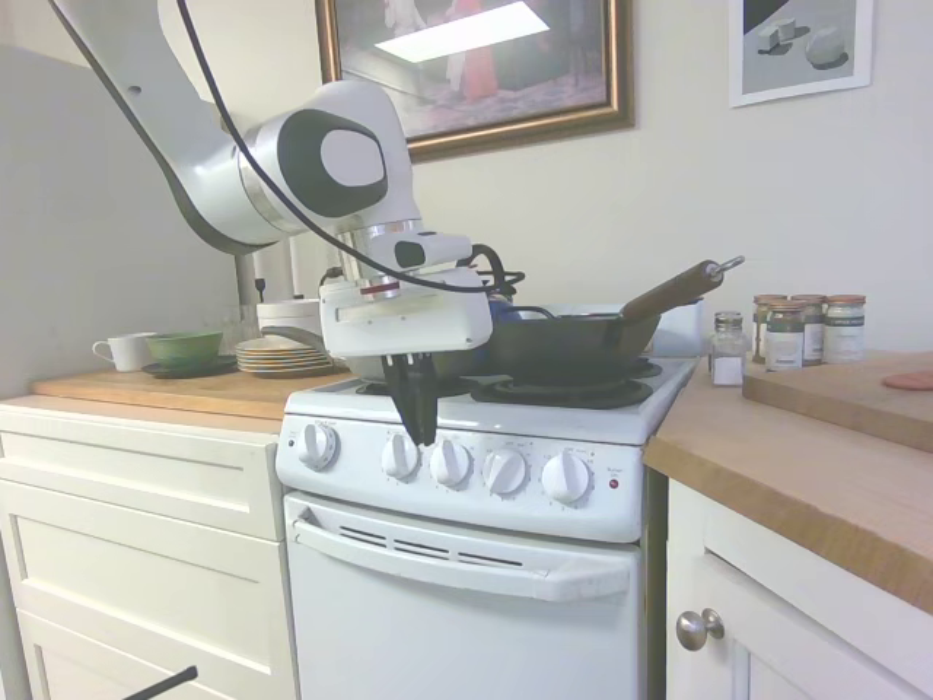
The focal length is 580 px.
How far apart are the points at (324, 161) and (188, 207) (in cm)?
14.3
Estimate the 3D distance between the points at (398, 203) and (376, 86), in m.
0.105
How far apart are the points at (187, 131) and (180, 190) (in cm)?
4.9
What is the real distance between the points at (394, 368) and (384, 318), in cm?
5.3
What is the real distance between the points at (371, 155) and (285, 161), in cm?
7.8
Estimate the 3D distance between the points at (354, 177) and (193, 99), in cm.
16.0
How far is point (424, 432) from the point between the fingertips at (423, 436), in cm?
1.5
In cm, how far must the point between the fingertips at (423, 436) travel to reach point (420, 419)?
2.8
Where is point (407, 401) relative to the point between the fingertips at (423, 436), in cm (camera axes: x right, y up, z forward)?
-1.5, 3.8, -1.4
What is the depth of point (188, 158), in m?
0.488
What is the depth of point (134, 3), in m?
0.418
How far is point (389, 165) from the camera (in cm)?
52.4
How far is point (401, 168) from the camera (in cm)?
53.4
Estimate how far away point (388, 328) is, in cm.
57.0
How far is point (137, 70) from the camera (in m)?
0.446
